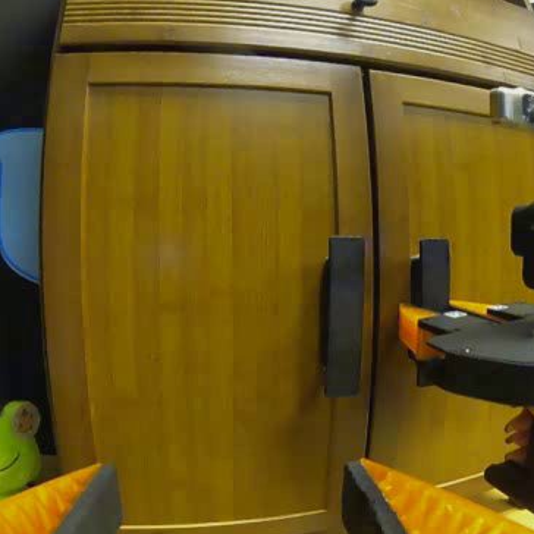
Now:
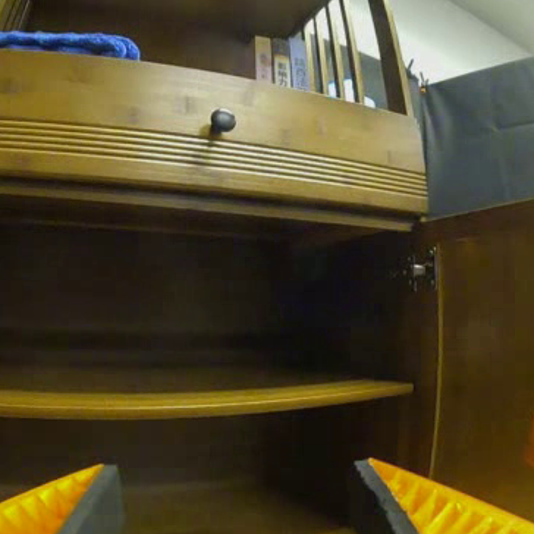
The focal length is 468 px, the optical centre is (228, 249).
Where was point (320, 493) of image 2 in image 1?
hidden
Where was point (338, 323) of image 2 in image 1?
hidden
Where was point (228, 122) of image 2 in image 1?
out of view
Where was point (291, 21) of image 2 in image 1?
out of view
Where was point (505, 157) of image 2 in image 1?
out of view
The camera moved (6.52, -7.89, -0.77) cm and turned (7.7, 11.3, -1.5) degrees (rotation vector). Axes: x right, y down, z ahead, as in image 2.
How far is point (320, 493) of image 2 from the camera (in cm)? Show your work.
Match in image 1: hidden, so can't triangulate
Estimated depth ≈ 70.2 cm
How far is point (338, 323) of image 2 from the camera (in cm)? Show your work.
Match in image 1: hidden, so can't triangulate
Estimated depth ≈ 69.8 cm
